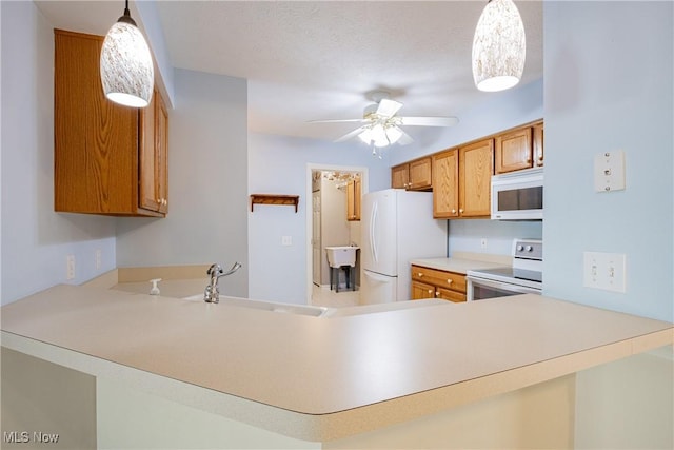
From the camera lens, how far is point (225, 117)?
2.49m

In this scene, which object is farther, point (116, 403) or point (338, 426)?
point (116, 403)

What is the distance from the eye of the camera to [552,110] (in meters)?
1.05

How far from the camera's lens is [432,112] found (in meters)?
3.27

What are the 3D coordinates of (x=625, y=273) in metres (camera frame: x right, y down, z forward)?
(0.78, 0.13, 0.85)

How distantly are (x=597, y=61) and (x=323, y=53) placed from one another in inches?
62.5

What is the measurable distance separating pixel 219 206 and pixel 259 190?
4.58 ft

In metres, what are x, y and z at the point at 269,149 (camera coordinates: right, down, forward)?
(-0.84, -0.94, 3.90)

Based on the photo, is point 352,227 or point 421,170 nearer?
point 421,170

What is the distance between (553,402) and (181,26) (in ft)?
7.98

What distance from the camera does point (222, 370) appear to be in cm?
52

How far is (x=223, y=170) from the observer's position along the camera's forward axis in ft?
8.14

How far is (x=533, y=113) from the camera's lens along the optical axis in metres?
2.54

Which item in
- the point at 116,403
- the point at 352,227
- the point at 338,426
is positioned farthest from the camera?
the point at 352,227

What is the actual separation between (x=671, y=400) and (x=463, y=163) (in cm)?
269

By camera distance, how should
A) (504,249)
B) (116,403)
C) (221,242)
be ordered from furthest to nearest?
(504,249), (221,242), (116,403)

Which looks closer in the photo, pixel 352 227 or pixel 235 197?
pixel 235 197

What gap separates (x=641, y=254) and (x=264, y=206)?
3.47 meters

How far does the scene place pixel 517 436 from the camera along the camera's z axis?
81cm

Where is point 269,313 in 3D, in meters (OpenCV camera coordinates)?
(-0.20, 0.25, 0.91)

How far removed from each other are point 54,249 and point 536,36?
2759mm

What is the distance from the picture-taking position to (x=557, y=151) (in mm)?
1036

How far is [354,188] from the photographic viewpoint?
18.5 feet
